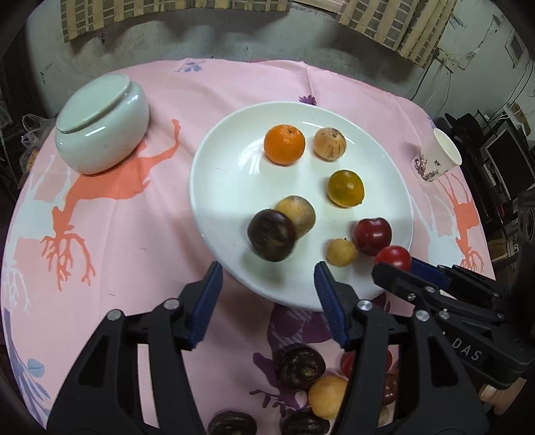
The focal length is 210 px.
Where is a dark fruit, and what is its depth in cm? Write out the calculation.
Location: (272, 236)
Opposite edges: (249, 224), (293, 246)
Size in the image = √((293 - 249)² + (246 - 224)²) = 49 px
True size ≈ 3.9 cm
Distance from the camera = focal length × true size / size in the image = 210 × 3.9 / 49 = 16.7 cm
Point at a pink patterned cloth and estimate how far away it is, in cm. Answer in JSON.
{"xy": [116, 239], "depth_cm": 16.4}
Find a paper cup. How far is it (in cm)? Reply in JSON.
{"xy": [439, 156], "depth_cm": 22.6}
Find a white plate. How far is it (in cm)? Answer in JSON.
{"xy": [233, 181], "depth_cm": 21.2}
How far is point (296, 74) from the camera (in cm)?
33.5
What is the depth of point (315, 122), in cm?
26.2
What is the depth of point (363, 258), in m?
0.199
